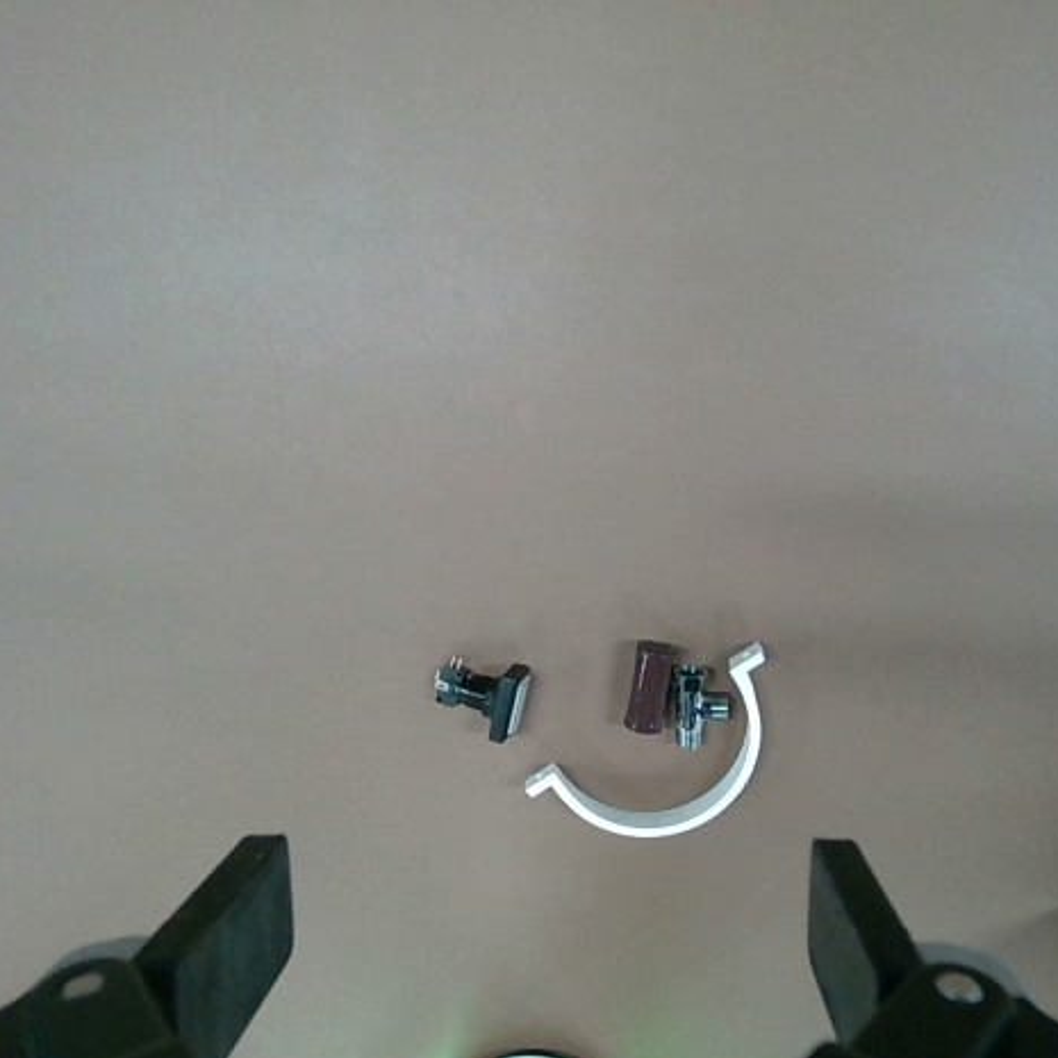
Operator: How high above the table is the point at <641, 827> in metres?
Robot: 0.018
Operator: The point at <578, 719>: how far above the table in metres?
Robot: 0.000
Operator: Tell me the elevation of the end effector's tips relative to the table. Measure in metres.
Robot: 0.464
